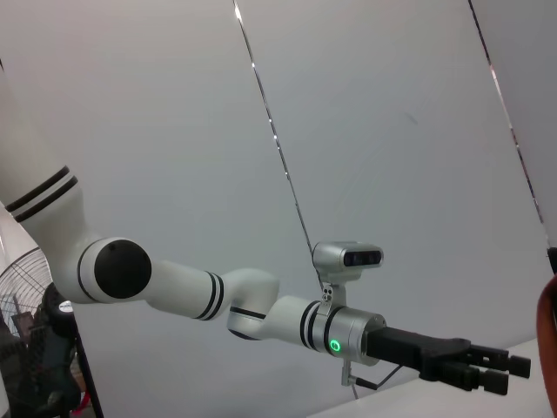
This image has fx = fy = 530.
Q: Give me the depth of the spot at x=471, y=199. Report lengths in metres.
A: About 0.974 m.
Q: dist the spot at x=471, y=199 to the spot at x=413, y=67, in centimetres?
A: About 26.4 cm.
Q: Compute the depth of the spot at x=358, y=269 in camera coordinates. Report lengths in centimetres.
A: About 61.1 cm.
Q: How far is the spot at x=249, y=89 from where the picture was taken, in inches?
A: About 36.2 in.
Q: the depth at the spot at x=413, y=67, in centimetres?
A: About 96.8 cm.
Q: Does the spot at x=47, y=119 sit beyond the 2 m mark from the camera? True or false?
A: False.
